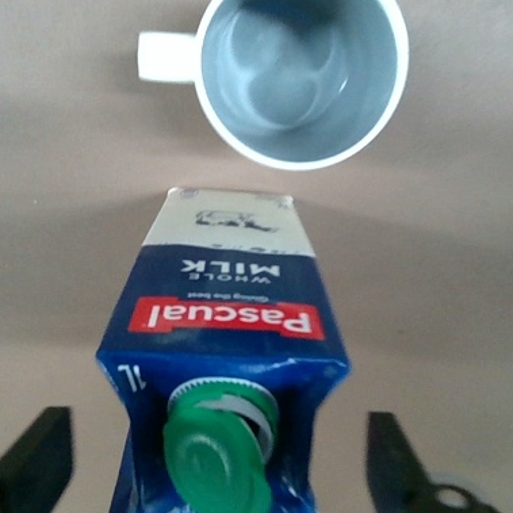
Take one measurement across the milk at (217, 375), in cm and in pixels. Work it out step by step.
Actual size ≈ 6.5 cm
Edge pixels: (106, 375), (345, 375)
Size in pixels = 345 - 106 = 239 px
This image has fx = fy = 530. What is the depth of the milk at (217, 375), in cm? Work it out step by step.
Distance = focal length * actual size / size in pixels = 530 * 6.5 / 239 = 14.4 cm
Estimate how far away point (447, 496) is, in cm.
10.6
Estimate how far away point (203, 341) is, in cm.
14.6
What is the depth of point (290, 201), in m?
0.31
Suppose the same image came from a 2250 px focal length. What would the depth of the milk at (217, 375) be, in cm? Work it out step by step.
Distance = focal length * actual size / size in pixels = 2250 * 6.5 / 239 = 61.2 cm
